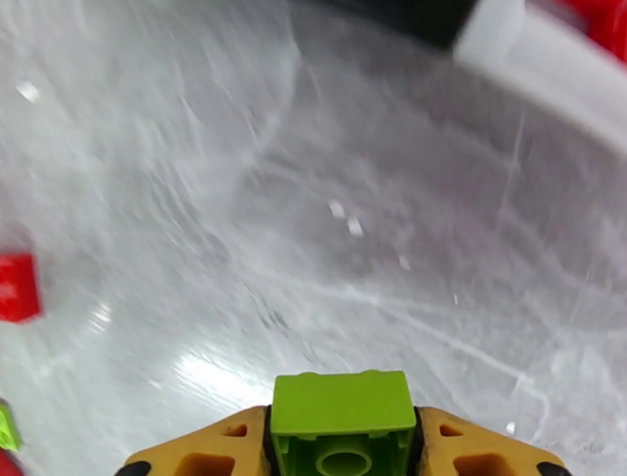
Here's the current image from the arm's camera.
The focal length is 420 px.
The white container located at <618, 104> and the bright green lego located at <343, 433>: which one is nearer to the camera? Format: JSON -> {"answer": "bright green lego"}
Can you tell how far pixel <354, 400> is from the camera? (Unit: mm) Roughly is fine. Format: JSON -> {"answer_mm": 84}
So how far away from us is pixel <76, 181> in this picture? (Unit: mm) Roughly is fine. Format: JSON -> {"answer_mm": 167}
I'm checking: pixel <564, 138> further than 300 mm from the camera? Format: JSON -> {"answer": false}
Guess how far pixel <242, 325> is from the lens. (Unit: mm) Roughly is fine. Format: JSON -> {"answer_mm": 168}
What's the distance to pixel <371, 138> from the camera position? (Unit: mm) Roughly is fine. Format: JSON -> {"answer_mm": 155}
